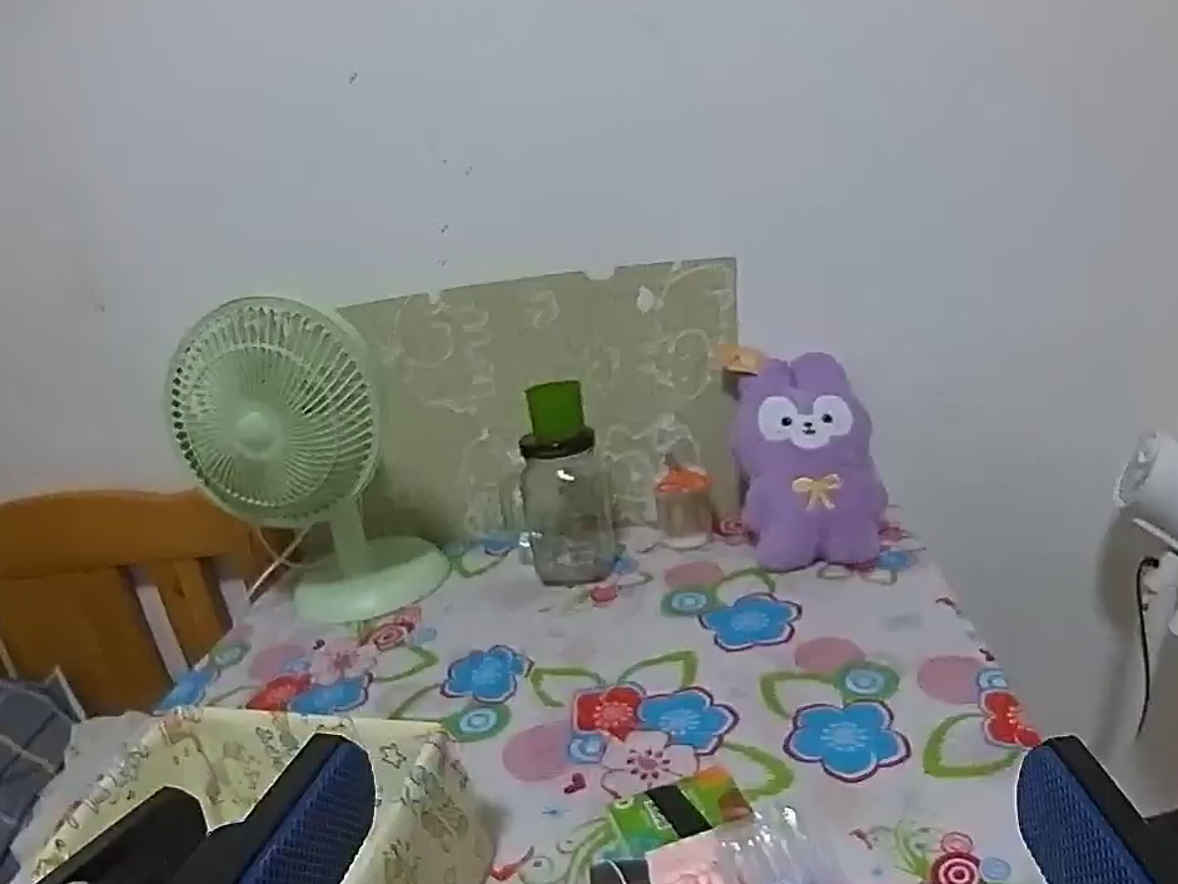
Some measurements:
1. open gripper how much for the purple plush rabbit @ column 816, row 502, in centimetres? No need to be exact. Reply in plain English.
The purple plush rabbit @ column 816, row 502 is approximately 12 cm in width.
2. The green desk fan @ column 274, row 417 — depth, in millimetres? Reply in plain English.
The distance between the lens and the green desk fan @ column 274, row 417 is 575 mm.
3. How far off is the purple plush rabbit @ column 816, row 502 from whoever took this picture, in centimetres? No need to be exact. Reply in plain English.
Along the camera's viewing axis, the purple plush rabbit @ column 816, row 502 is 70 cm out.
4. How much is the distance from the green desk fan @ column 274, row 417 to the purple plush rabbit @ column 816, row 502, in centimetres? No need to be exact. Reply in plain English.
distance from the green desk fan @ column 274, row 417 to the purple plush rabbit @ column 816, row 502 is roughly 49 cm
